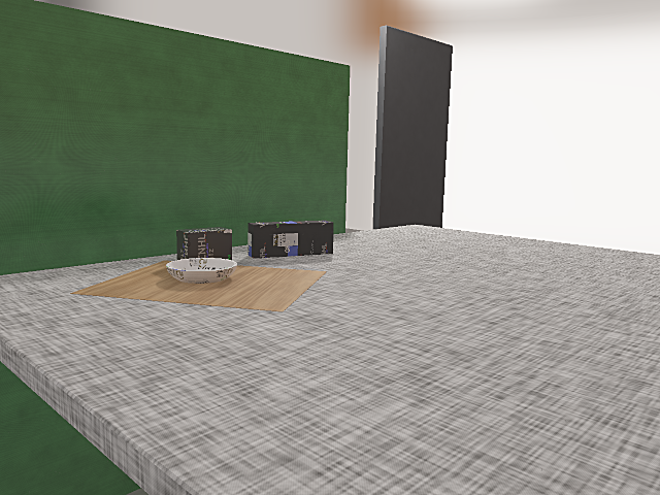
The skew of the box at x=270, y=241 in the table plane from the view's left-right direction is 26°.
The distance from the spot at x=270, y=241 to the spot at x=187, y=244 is 17.2 cm.
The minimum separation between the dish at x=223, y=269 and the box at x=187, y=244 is 3.6 cm.
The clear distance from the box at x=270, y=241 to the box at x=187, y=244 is 5.2 cm.
